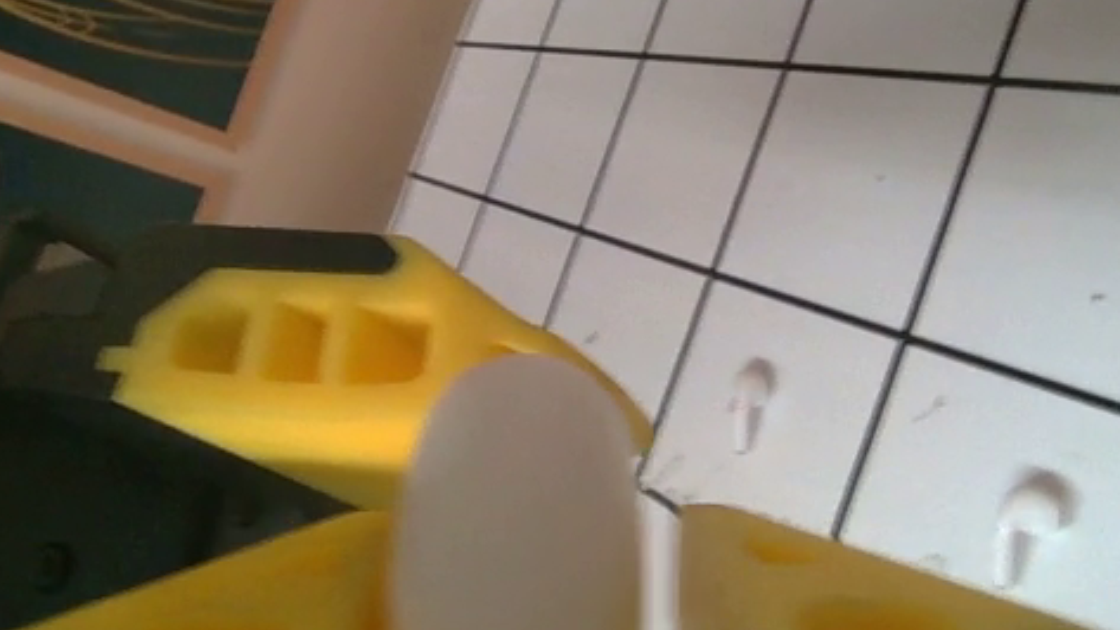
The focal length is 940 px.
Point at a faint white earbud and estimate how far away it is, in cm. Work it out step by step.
Pixel: (1038, 503)
Edges: (994, 560), (1063, 479)
Size in pixels = √((1063 − 994)² + (560 − 479)²) = 106 px
True size ≈ 3.4 cm
Distance from the camera = focal length × true size / size in pixels = 940 × 3.4 / 106 = 30.2 cm
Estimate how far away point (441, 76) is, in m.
0.68
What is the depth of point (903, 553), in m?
0.32
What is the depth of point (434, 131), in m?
0.67
